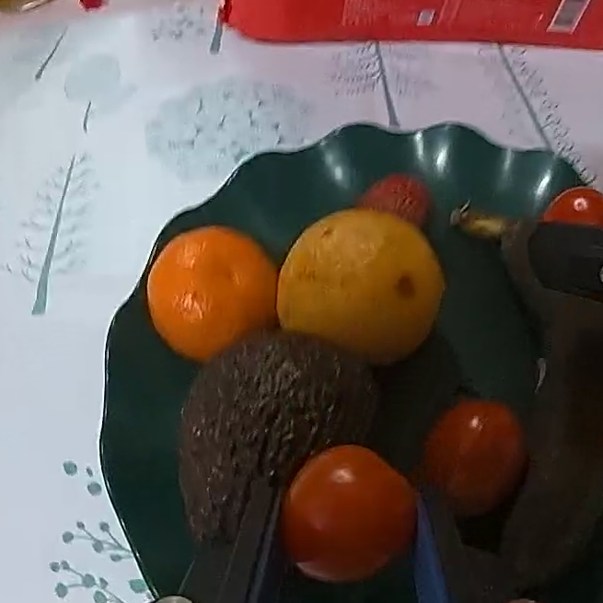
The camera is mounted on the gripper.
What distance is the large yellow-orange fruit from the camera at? about 16.7 centimetres
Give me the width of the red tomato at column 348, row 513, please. about 2.9 centimetres
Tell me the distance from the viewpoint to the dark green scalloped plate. about 23.7 centimetres
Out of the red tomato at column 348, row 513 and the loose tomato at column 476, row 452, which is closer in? the red tomato
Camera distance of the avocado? about 13.5 centimetres
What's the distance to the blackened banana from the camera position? about 16.2 centimetres
